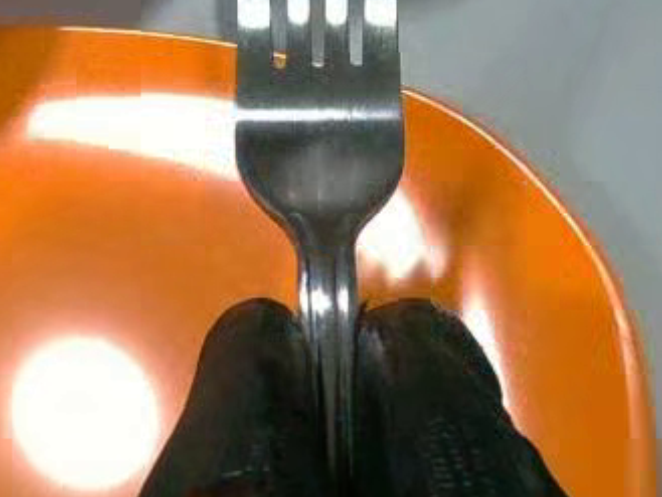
Query: How far does point (35, 188) lie from the point of view of this shot?
A) 3.0 inches
B) 2.1 inches
C) 6.5 inches
D) 4.5 inches
Result: C
Query: Is point (487, 272) located more distant from the camera compared to point (479, 51)?
A) No
B) Yes
Result: A
Query: Find the depth of point (447, 405).
A) 2.9 inches
B) 1.4 inches
Result: A
